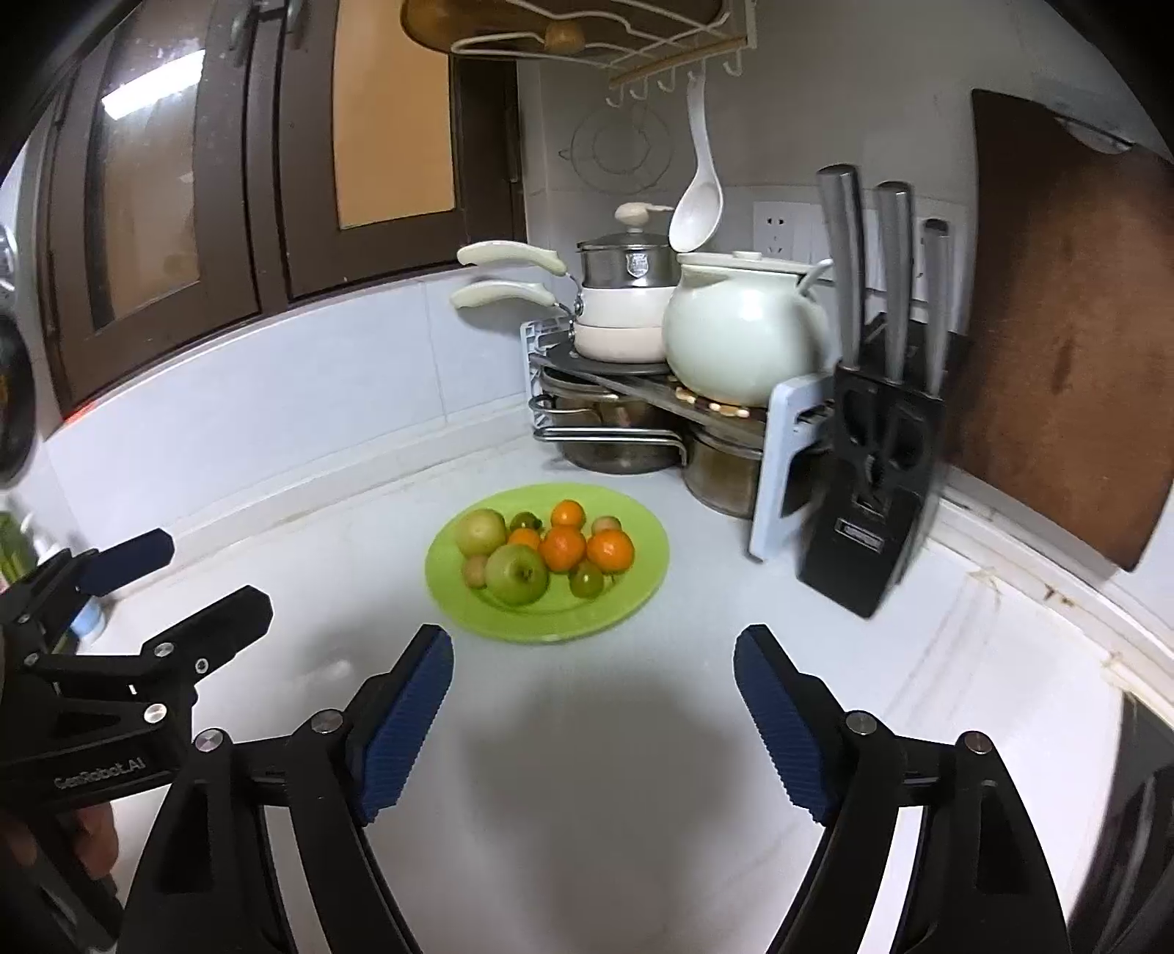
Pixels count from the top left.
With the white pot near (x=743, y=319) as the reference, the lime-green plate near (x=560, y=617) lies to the left in the picture.
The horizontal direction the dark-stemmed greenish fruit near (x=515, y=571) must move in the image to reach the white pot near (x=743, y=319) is right.
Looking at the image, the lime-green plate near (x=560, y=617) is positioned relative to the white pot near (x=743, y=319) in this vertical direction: down.
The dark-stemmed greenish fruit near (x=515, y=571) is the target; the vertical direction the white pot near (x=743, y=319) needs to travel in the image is down.
